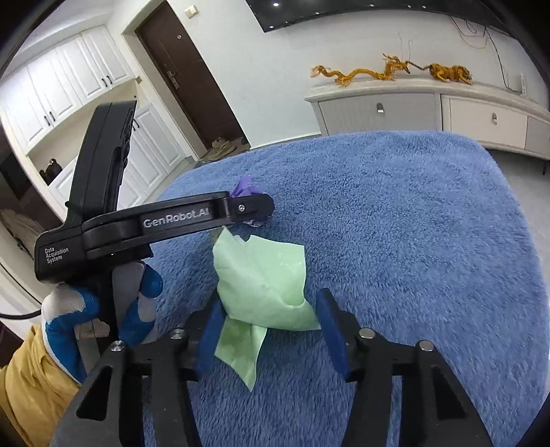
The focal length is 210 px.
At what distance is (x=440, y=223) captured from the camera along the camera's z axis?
0.121m

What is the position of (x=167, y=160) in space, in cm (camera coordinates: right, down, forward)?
(-112.3, -84.7, 196.8)

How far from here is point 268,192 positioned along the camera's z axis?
236 millimetres

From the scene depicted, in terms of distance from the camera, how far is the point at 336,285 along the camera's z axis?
0.132 m

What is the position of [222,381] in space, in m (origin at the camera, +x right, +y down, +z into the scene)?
(-0.033, 0.096, 0.116)

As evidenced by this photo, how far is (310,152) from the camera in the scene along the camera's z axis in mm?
258

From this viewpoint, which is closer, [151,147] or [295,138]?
[295,138]

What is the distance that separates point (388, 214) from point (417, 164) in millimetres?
81

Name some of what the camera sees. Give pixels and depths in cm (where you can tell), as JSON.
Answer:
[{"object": "blue-and-white glove", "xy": [89, 309]}, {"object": "crumpled light green paper", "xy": [261, 275], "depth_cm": 10.9}]

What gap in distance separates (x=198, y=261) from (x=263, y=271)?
0.119m

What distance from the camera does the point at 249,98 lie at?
112.7 centimetres

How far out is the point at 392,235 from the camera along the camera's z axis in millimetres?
135

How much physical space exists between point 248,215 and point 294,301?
0.069 metres

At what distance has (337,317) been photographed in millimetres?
87

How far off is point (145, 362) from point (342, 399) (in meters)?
0.097

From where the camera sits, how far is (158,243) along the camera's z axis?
0.911 ft

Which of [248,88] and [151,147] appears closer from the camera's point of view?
[248,88]

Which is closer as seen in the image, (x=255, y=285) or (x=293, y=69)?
(x=255, y=285)
